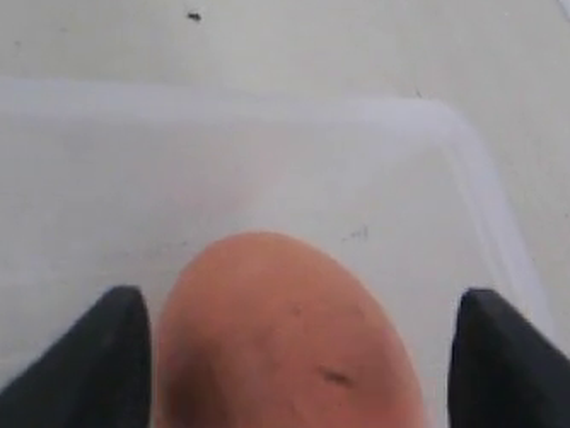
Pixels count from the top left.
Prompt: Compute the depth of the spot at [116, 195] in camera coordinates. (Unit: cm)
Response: roughly 17.7 cm

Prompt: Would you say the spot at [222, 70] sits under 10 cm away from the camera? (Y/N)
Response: N

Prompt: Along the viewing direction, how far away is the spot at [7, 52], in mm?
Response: roughly 178 mm

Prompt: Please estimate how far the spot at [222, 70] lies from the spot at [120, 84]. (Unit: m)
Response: roughly 0.028 m

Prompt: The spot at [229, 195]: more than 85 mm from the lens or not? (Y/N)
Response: Y

